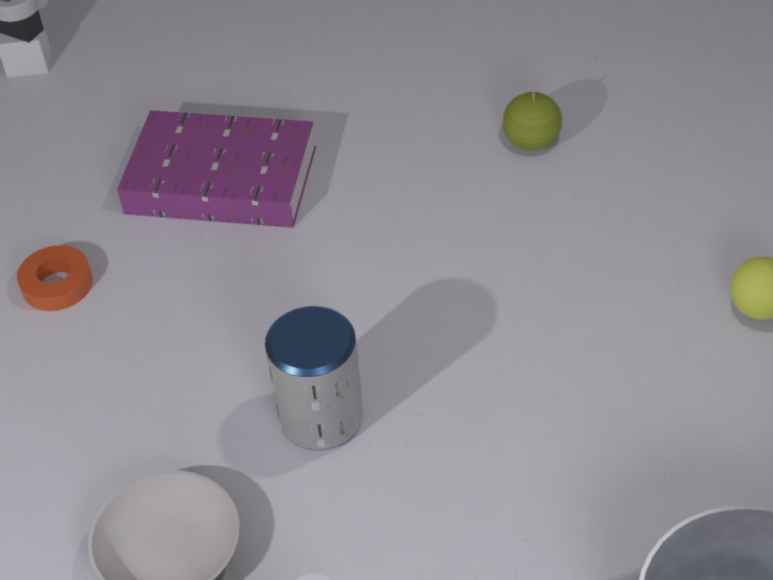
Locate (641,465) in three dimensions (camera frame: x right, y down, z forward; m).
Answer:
(0.213, 0.147, 1.090)

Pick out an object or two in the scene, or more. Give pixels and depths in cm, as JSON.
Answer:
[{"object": "book", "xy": [218, 168], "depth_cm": 130.6}, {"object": "block", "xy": [25, 55], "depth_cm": 145.5}]

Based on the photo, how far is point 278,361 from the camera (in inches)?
41.00

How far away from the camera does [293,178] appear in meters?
1.29

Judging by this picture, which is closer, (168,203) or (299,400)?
(299,400)

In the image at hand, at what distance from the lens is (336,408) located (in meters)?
1.07

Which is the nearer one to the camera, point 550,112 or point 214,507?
point 214,507

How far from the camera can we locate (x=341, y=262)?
4.134 feet

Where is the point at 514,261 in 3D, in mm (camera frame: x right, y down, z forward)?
(123, -27, 1251)

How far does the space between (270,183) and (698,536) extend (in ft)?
1.82

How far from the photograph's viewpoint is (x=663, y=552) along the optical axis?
947 millimetres

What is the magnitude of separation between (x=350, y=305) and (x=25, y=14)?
1.702 feet

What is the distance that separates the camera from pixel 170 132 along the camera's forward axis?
134.5 cm

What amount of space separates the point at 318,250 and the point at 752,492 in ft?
1.53

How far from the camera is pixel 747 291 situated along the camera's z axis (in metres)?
1.16

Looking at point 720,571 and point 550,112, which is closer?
point 720,571

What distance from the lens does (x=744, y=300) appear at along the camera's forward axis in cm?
116.0

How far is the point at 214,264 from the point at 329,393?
26.6 centimetres
